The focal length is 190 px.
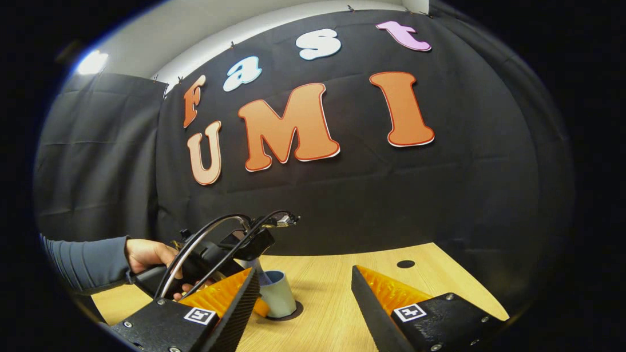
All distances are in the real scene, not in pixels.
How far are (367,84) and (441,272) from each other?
2.118 feet

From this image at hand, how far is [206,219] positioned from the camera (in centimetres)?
79.2

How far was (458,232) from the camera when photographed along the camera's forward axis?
1.444ft

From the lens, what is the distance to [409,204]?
50.5 centimetres

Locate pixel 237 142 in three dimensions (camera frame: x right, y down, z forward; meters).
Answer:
(-0.308, -0.160, 0.701)

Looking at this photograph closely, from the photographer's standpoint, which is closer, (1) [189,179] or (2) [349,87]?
(2) [349,87]

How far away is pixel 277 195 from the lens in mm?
644

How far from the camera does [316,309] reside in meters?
0.264

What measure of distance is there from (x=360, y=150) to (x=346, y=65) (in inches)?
14.77

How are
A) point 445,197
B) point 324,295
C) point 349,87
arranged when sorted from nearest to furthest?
point 324,295
point 445,197
point 349,87

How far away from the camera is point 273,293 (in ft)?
0.784

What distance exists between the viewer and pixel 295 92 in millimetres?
608

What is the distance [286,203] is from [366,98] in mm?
491

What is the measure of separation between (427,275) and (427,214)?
245mm

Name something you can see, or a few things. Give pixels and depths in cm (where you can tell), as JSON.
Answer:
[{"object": "cup", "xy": [280, 293], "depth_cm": 24.5}, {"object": "dark round coaster", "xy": [296, 311]}, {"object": "wooden desktop", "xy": [328, 334]}]

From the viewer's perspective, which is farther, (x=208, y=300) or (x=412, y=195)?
(x=412, y=195)

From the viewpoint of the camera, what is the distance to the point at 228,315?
0.208 feet

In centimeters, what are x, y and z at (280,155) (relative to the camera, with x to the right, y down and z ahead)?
(-11.3, -8.2, 62.5)
